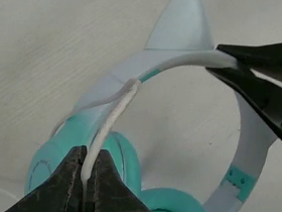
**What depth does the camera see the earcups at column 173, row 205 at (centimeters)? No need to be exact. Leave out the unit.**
33

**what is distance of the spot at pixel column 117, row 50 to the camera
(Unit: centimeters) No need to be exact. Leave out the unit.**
47

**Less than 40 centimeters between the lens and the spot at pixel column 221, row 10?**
No.

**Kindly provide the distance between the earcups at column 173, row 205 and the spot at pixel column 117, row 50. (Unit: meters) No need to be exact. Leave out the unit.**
0.21

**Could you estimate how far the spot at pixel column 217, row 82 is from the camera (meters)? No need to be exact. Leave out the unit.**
0.50

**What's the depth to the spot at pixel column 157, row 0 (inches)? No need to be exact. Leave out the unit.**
19

